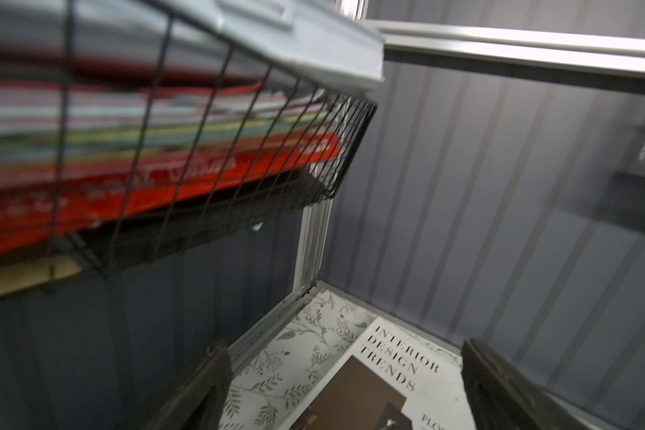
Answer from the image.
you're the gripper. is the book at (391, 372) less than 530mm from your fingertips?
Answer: Yep
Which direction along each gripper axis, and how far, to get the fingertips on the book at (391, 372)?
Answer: Right 63mm, down 225mm, forward 131mm
